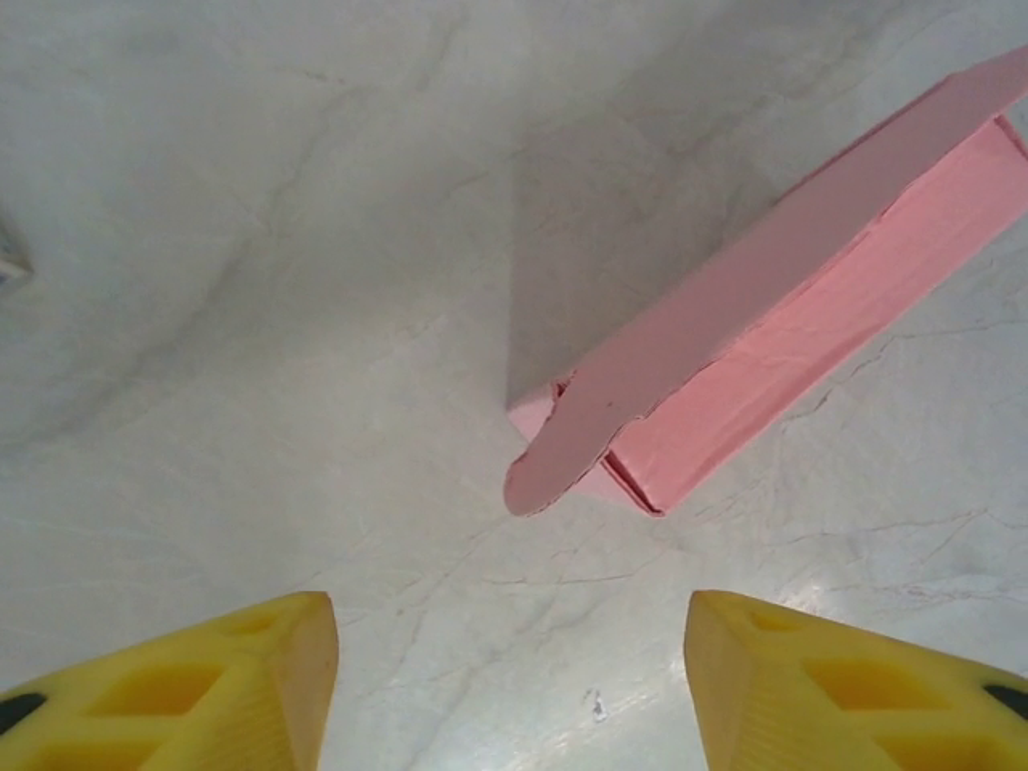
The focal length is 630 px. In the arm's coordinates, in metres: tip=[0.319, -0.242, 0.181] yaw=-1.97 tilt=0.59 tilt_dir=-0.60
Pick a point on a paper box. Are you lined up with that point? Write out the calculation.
Paper box: at (627, 400)
Where the gripper would land: (455, 527)
Error right in the image ≈ 0.029 m
Error up in the image ≈ 0.037 m
Image right, in the arm's axes = (cos(yaw), sin(yaw)) = (cos(-1.97), sin(-1.97)) = (-0.389, -0.921)
Image up, in the arm's axes = (-sin(yaw), cos(yaw)) = (0.921, -0.389)
Move = error right × image right + error up × image up = 0.029 × (-0.389, -0.921) + 0.037 × (0.921, -0.389) = (0.023, -0.041) m
Goal = tip + move = (0.319, -0.242) + (0.023, -0.041) = (0.342, -0.283) m
Length of the move = √(0.023² + (-0.041)²) = 0.047 m
Lined up (within 0.02 m)? 0.047 ≥ 0.02, so no
